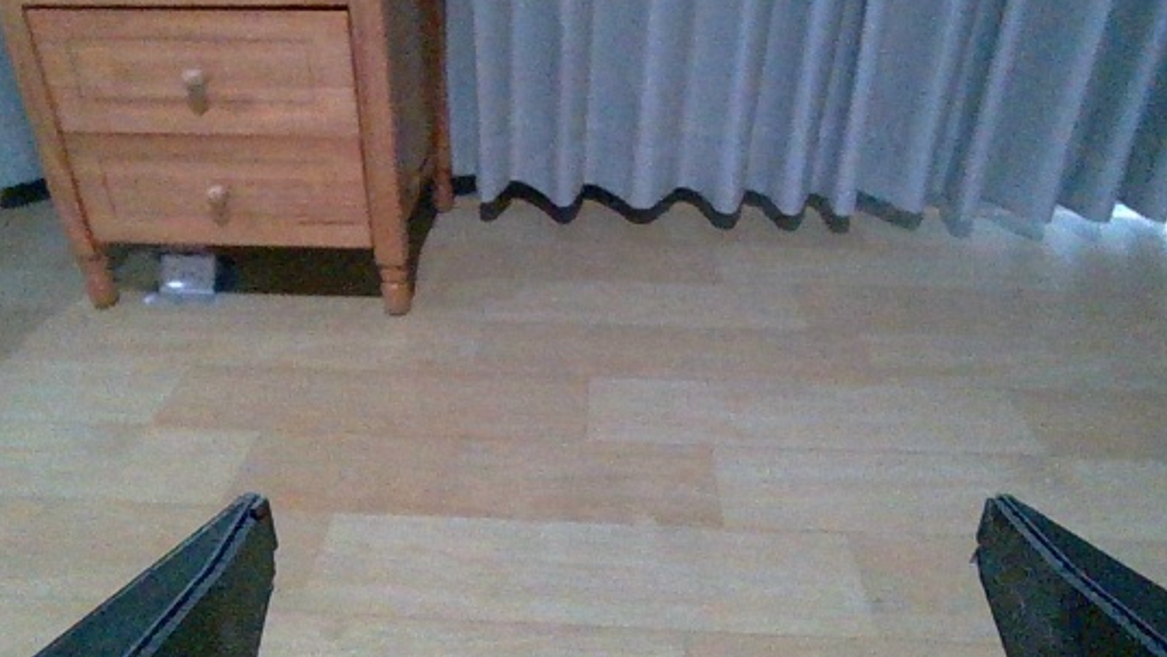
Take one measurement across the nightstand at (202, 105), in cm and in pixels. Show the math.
True size: about 54.4 cm
Endpoints: (27, 110), (444, 100)
Size in pixels = sqrt((444 - 27)^2 + (110 - 100)^2) = 417 px
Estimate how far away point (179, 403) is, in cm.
103.7
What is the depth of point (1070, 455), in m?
0.949
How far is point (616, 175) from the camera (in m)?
1.369
